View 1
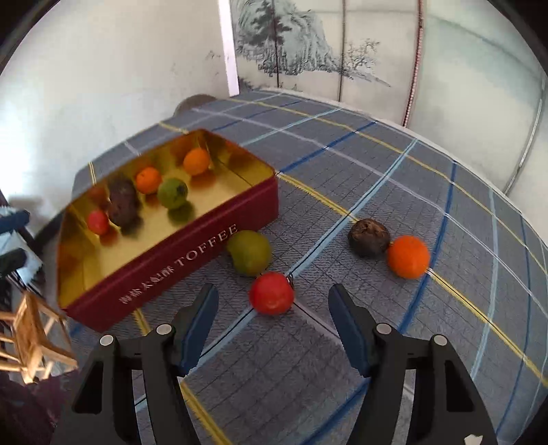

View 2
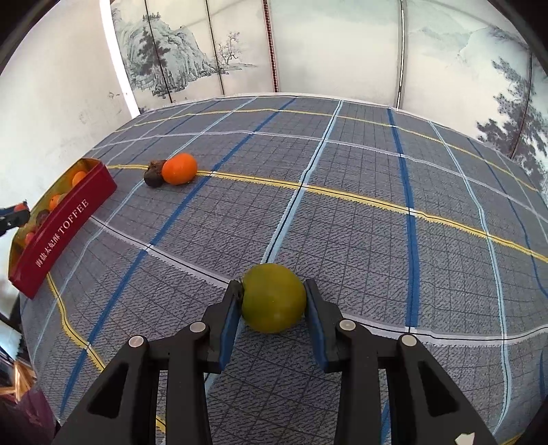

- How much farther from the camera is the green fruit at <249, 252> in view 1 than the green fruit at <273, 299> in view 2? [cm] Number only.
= 5.9
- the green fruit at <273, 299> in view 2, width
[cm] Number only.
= 3.2
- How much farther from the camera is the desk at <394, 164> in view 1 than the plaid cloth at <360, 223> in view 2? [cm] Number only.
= 12.1
